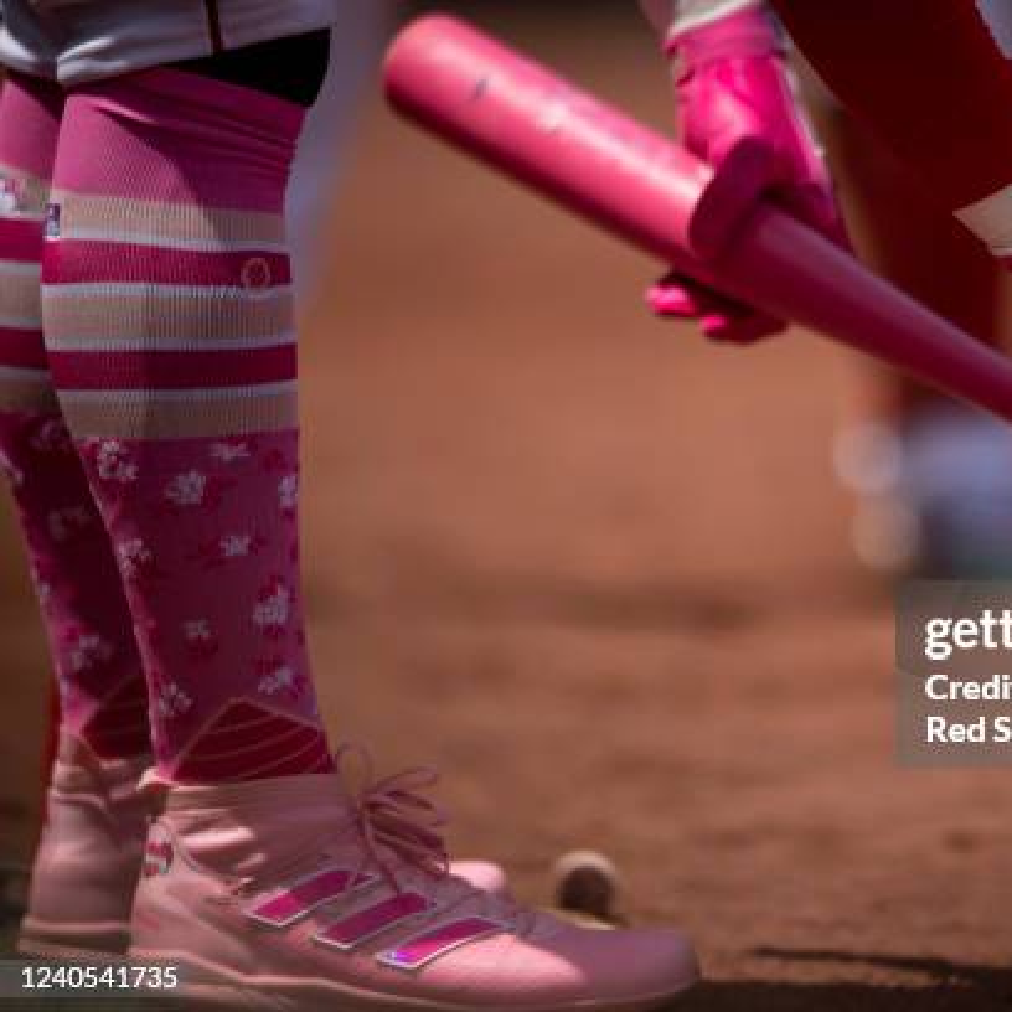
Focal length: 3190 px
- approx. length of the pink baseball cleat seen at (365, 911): 0.30 meters
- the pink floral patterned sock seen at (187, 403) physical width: 0.12 meters
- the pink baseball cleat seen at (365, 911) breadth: 0.13 meters
